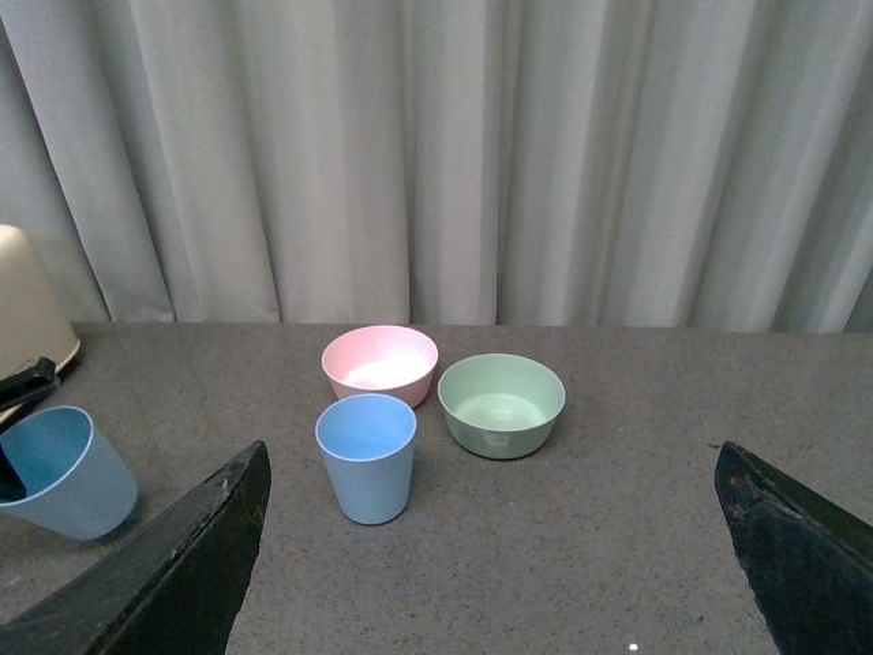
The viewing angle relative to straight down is 61 degrees.
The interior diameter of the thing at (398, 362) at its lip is 11.6 cm.
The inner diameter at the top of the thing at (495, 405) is 11.4 cm.
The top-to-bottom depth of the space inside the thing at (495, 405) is 4.4 cm.
